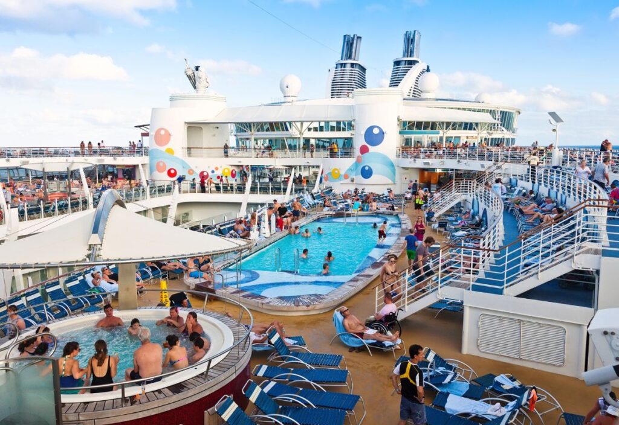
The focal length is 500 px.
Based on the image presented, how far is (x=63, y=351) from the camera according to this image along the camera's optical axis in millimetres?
5348

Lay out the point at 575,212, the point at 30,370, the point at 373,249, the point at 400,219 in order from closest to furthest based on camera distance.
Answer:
1. the point at 30,370
2. the point at 575,212
3. the point at 373,249
4. the point at 400,219

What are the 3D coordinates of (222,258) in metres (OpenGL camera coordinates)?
(-2.17, -1.15, -12.56)

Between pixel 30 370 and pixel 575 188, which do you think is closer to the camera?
pixel 30 370

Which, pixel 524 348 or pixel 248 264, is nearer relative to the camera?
pixel 524 348

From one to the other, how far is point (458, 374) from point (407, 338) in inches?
66.3

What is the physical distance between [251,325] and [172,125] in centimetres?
2529

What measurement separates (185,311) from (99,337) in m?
1.25

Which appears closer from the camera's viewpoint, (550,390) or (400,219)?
(550,390)

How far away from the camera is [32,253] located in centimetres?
583

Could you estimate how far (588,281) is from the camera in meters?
8.66

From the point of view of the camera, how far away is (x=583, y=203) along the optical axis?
719cm

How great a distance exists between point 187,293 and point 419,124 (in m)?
22.7

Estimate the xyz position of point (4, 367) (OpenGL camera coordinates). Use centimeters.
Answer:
(-216, -110, -355)

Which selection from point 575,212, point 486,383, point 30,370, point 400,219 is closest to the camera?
point 30,370

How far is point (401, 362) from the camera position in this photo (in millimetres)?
5047

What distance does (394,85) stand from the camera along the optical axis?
68125mm

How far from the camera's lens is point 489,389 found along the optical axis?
6031mm

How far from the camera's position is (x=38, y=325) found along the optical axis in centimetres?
718

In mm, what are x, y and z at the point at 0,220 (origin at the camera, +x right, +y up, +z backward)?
(-8855, -216, -14406)

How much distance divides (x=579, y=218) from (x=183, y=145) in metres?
25.5

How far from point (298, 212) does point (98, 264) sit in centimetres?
1422

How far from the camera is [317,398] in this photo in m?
5.58
